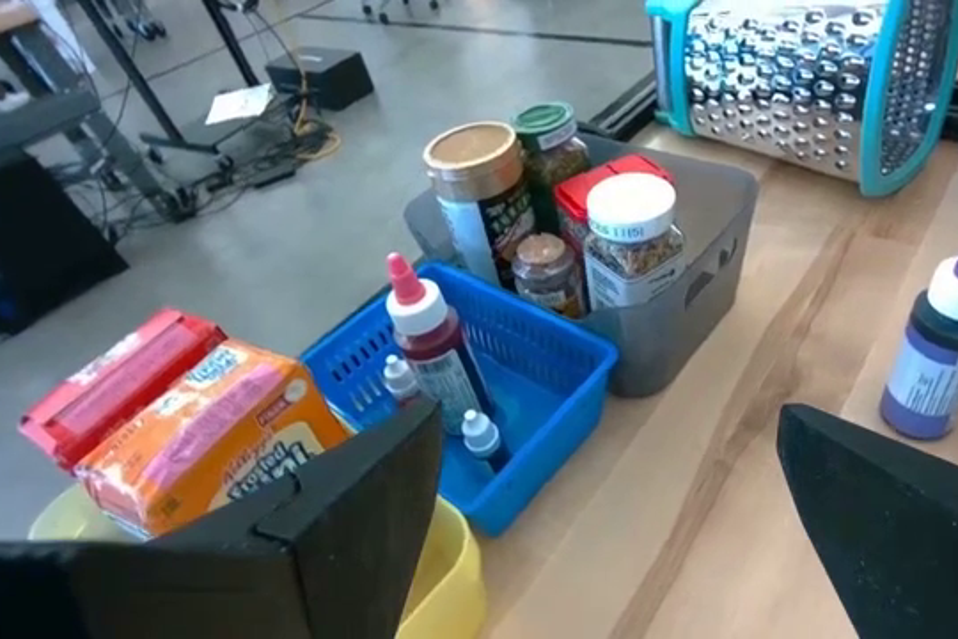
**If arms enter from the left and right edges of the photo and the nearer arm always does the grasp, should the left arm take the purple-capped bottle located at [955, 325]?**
No

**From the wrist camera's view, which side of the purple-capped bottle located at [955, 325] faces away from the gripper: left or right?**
Right

